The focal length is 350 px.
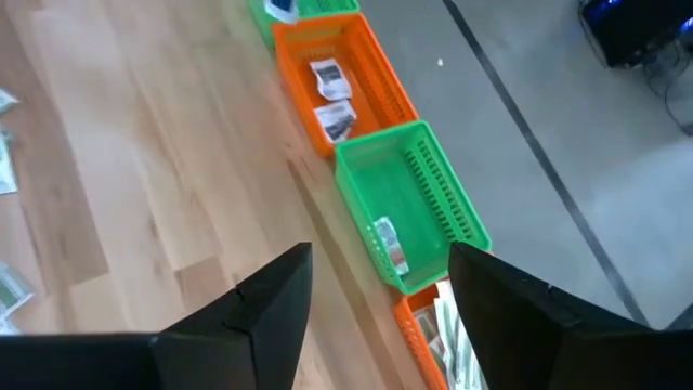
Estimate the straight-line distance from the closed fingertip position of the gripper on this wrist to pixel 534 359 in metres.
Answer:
0.051

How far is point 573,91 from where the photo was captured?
2.007m

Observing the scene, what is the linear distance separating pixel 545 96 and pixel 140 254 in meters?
2.114

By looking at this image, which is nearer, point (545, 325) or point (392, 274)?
point (545, 325)

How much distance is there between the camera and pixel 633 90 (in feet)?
7.230

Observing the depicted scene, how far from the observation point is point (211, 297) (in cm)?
30.7

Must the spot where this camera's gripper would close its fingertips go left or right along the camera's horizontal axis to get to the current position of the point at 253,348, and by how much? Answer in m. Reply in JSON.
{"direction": "left", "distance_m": 0.027}

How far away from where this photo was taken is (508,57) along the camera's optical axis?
1925 millimetres

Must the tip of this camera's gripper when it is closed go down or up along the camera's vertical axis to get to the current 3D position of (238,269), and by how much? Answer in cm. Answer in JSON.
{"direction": "down", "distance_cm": 5.0}

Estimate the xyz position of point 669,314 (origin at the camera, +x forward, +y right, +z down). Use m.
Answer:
(1.649, 1.500, 0.567)

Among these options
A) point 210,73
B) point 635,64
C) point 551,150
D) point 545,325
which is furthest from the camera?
point 635,64

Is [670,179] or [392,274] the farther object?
[670,179]

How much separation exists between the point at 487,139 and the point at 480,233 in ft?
4.723

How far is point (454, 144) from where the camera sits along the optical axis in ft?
5.195

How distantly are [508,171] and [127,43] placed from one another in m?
1.594

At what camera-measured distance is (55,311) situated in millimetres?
269

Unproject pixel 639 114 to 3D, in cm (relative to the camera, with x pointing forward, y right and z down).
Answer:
(213.6, 176.0, -49.7)

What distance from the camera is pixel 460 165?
1555 mm

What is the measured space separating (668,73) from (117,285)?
3139 mm

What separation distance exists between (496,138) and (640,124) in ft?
3.755

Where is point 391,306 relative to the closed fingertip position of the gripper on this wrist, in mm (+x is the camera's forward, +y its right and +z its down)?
(246, 28, 94)

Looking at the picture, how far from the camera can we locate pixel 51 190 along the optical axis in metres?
0.296

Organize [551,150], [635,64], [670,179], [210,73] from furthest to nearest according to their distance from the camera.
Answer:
[635,64] > [670,179] > [551,150] > [210,73]

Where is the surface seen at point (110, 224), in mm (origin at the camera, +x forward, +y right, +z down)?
(301, -210, 26)

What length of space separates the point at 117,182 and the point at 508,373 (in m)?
0.347

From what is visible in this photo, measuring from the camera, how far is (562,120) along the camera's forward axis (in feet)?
6.189
